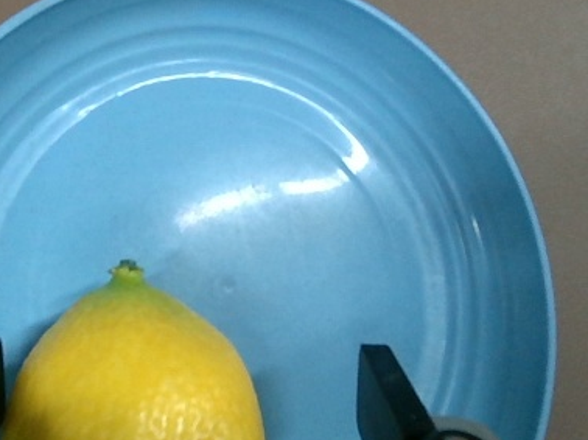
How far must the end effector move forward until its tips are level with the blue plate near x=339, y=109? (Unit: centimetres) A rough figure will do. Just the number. 4
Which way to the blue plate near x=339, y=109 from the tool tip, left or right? right
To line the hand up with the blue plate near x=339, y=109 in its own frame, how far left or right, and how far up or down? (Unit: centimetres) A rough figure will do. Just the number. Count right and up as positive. 5, 7
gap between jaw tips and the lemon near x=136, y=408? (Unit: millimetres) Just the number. 45
